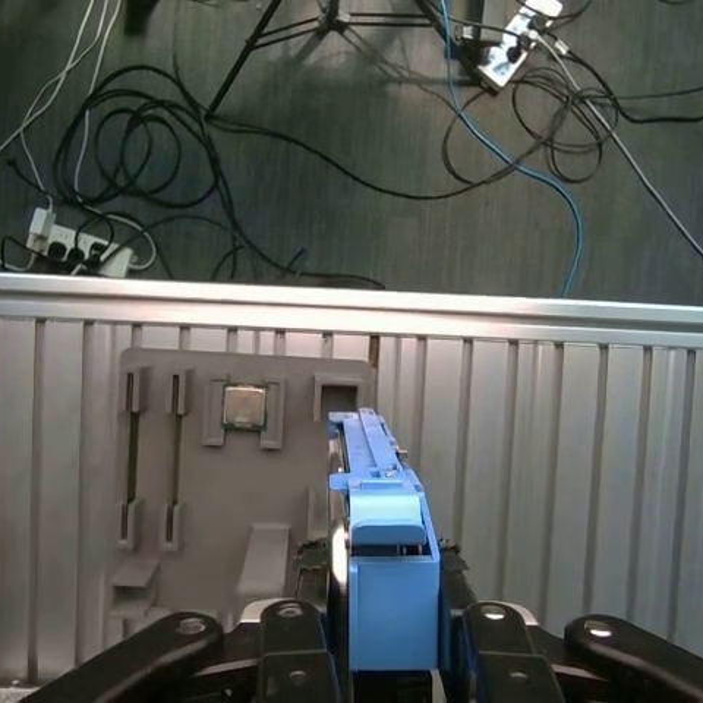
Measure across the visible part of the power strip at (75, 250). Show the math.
True span ≈ 22.6 cm
Edge pixels: (29, 229), (126, 274)
Span in the image = sqrt((126 - 29)^2 + (274 - 229)^2) = 107 px
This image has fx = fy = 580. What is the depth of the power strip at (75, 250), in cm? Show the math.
Depth = focal length * true span / span in the image = 580 * 22.6 / 107 = 122.5 cm
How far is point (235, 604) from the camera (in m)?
0.489
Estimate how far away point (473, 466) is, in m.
0.498
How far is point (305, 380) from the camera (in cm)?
48.2
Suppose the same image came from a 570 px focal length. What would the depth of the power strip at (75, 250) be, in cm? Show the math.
Depth = focal length * true span / span in the image = 570 * 22.6 / 107 = 120.4 cm
